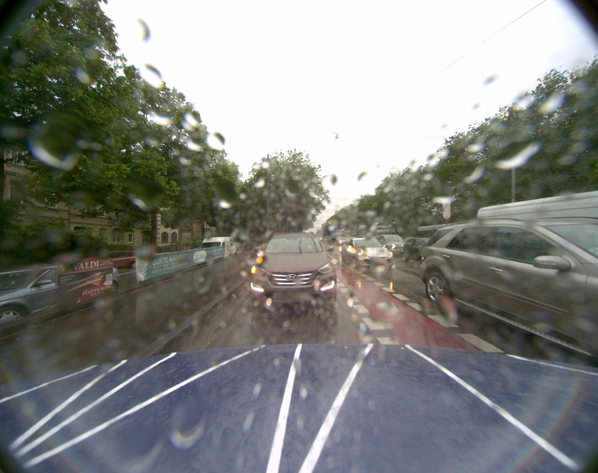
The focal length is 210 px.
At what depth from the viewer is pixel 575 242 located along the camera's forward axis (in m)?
2.67

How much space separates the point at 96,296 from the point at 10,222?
872 centimetres

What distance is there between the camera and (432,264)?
15.1 ft

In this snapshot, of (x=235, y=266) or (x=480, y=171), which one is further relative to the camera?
(x=480, y=171)

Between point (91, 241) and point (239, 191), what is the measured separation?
21121 mm

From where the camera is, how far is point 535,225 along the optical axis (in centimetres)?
539

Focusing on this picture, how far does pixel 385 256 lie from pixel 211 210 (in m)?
28.1

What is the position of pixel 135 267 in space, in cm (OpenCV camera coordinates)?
(-460, 80, 588)

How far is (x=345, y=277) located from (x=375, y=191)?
240 ft

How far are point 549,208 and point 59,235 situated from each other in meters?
28.0

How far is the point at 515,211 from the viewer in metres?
5.92

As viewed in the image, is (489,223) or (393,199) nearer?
(489,223)

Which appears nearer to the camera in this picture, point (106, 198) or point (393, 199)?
point (106, 198)

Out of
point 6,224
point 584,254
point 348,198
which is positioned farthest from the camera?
point 348,198

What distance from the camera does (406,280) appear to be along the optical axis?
7.66m

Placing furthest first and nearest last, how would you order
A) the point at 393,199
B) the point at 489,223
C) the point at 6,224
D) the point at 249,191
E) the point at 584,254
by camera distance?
the point at 393,199 > the point at 249,191 > the point at 6,224 > the point at 489,223 > the point at 584,254

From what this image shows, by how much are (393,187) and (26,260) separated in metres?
69.0

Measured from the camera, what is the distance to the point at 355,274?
8.95 meters

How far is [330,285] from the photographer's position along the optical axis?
4.18 metres

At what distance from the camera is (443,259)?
4.25 meters

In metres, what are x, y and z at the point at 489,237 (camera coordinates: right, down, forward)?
(3.08, -0.03, 3.43)

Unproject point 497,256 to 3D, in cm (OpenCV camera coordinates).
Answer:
(304, 27, 324)

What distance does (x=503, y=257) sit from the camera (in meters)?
3.15
